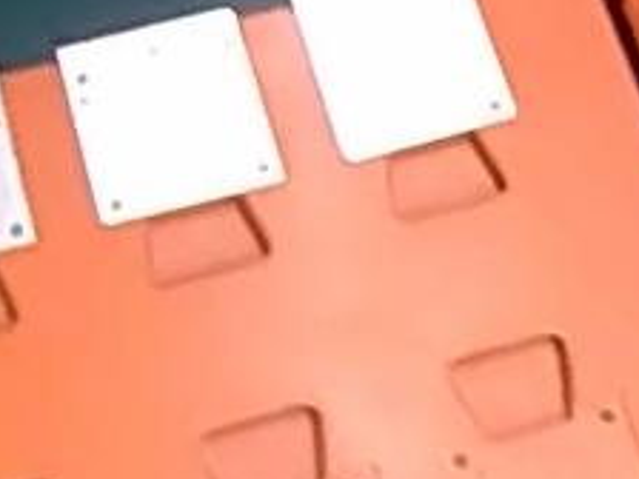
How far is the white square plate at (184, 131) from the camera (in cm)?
41.2
